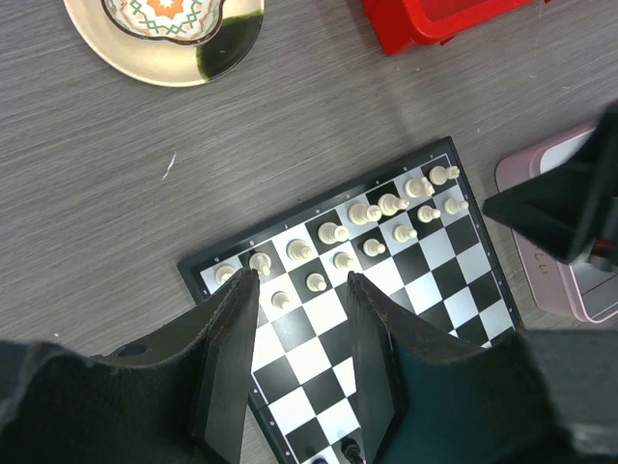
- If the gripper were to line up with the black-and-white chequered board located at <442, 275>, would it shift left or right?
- Hmm, right.
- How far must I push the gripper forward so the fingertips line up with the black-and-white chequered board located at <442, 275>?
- About 12.1 cm, forward only.
